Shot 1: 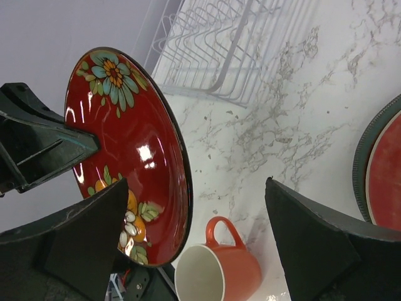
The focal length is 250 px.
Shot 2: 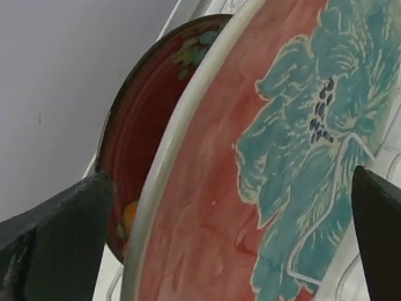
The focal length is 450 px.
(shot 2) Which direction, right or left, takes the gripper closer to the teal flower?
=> right
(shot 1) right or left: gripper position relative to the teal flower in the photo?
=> right
